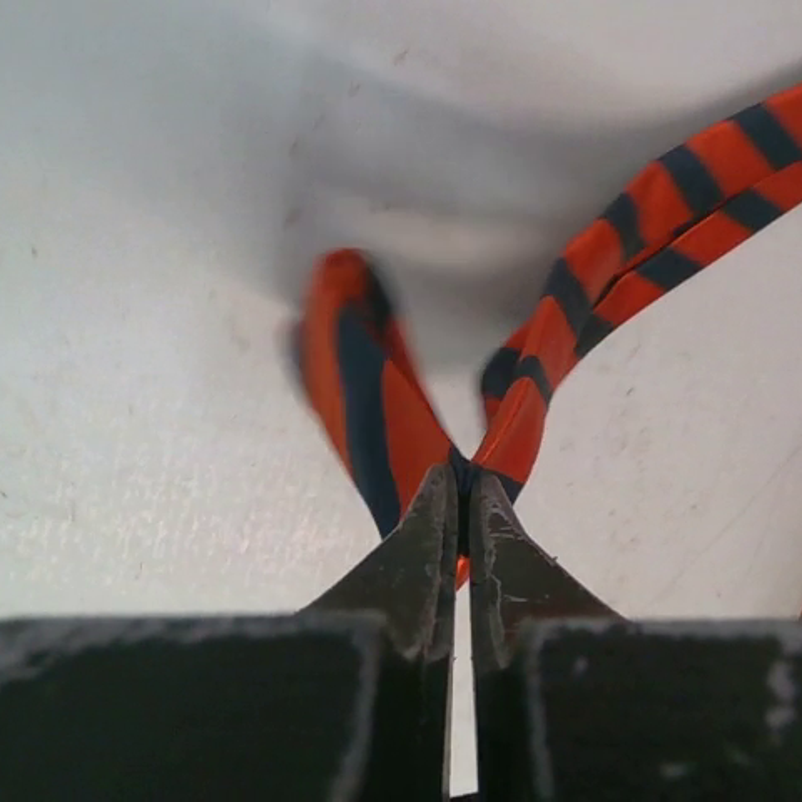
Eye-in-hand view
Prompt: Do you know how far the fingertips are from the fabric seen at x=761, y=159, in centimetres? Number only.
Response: 25.1

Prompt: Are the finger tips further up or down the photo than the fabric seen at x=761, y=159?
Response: down

